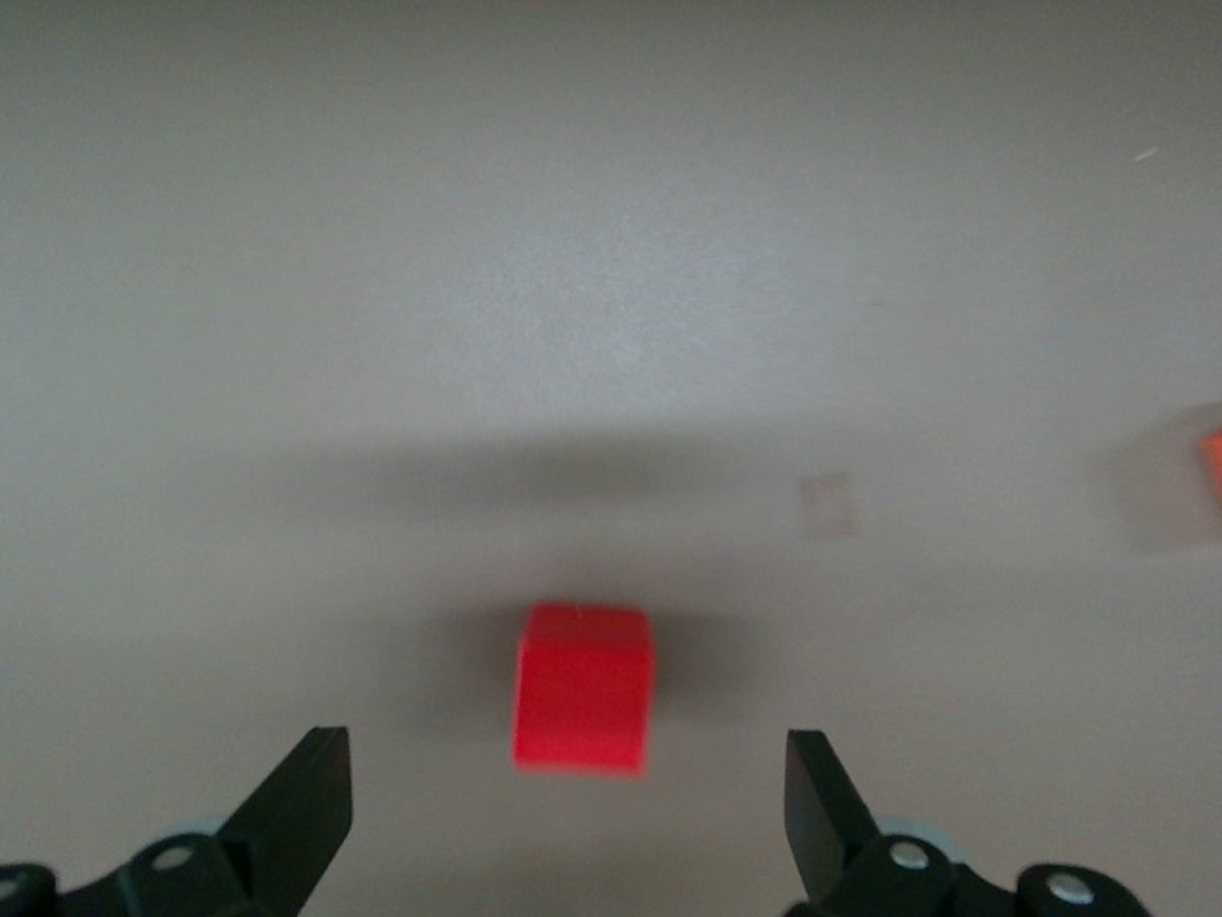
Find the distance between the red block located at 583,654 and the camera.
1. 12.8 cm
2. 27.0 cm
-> 2
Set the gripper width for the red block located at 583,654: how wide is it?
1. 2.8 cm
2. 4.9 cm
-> 2
